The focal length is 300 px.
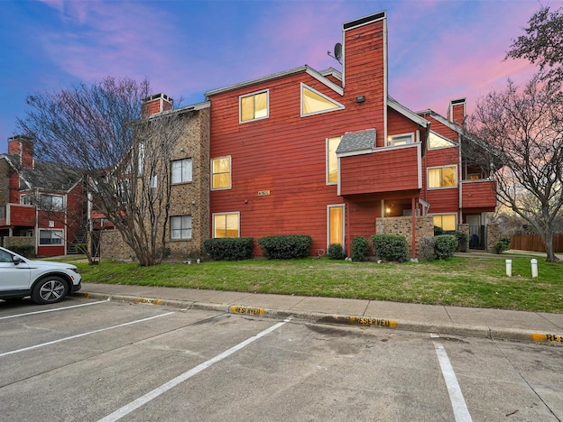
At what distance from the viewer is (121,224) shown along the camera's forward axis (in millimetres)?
12568

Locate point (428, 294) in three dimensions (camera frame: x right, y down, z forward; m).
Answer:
(3.58, 2.04, 7.36)

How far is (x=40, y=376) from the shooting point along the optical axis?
12.4 ft

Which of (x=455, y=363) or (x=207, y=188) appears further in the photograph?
(x=207, y=188)

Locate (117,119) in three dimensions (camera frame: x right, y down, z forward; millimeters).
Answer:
(-6393, -3577, 11817)

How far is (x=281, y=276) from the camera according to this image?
382 inches

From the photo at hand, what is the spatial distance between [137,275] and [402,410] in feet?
35.5

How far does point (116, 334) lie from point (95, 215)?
74.0ft

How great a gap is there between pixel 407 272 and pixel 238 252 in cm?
843

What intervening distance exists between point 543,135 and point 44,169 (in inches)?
764

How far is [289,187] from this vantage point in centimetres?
1541

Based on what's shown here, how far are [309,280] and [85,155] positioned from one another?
9571 millimetres

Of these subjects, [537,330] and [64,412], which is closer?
[64,412]

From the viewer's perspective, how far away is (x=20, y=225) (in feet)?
92.9

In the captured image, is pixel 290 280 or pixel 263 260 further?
pixel 263 260

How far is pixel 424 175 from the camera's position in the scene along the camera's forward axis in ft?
67.2

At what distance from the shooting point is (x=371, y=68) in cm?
1377

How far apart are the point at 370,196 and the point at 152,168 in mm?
9433

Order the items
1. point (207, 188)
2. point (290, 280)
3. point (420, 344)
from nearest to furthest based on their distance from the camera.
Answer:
point (420, 344) < point (290, 280) < point (207, 188)

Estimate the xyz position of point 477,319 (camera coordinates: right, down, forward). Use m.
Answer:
(3.72, 2.06, 5.72)

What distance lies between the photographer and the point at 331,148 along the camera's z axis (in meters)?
14.6

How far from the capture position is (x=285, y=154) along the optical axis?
1559 cm

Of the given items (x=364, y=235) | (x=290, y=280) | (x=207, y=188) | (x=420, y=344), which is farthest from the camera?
(x=207, y=188)
